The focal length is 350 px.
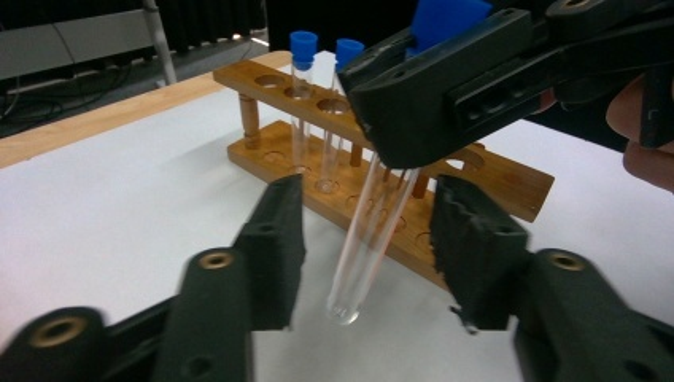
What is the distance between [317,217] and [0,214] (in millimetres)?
236

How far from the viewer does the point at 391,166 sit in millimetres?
86

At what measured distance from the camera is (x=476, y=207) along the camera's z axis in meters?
0.082

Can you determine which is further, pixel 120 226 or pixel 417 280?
pixel 120 226

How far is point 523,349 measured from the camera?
6.9cm

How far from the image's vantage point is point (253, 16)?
2339mm

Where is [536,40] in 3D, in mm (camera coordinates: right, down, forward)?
(43, -32, 74)

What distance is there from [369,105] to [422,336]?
0.547ft

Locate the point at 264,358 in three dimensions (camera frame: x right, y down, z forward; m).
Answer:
(-0.039, 0.091, 0.187)

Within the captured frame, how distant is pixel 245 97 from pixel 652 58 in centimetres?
25.1

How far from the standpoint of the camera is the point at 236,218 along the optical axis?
26.5 cm

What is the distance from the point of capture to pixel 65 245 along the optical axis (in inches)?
9.34

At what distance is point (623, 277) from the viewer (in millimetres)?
241

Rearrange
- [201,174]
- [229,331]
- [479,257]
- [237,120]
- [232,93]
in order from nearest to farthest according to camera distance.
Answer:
[229,331] < [479,257] < [201,174] < [237,120] < [232,93]

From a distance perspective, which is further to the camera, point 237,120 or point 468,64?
point 237,120

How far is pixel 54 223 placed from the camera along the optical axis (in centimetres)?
25.2

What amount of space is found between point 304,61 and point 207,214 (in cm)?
13.7

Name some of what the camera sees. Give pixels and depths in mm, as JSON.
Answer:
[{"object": "blue screw cap", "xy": [447, 21], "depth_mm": 78}, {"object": "two-tier wooden rack", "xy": [493, 171], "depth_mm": 183}]
